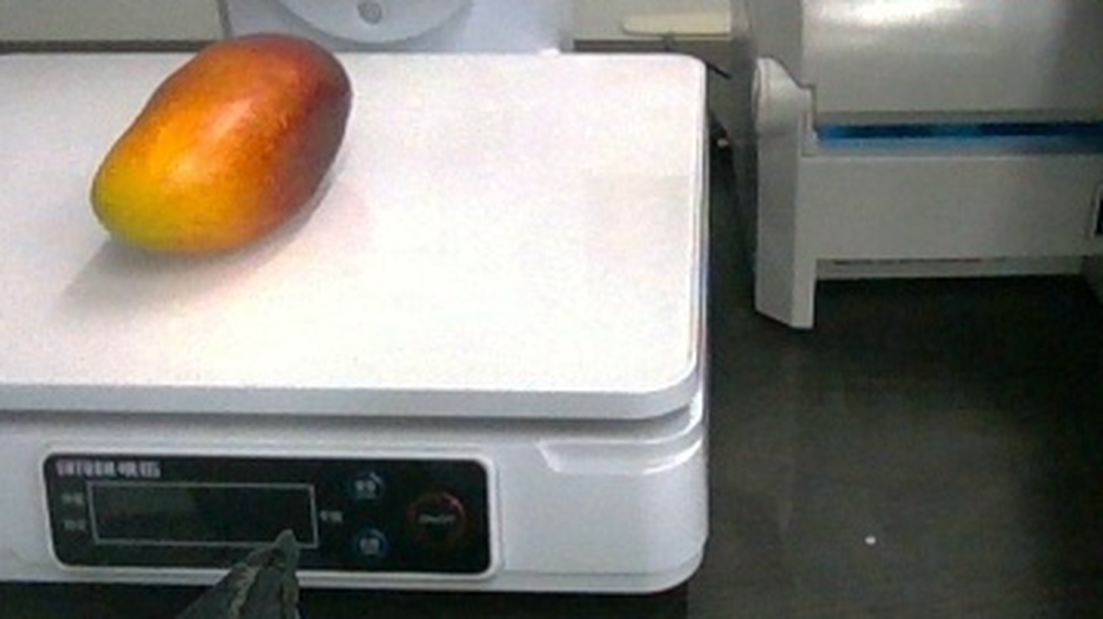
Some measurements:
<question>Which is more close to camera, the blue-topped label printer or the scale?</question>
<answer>scale</answer>
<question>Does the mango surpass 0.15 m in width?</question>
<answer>no</answer>
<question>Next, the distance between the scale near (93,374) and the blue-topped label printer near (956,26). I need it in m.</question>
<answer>0.327</answer>
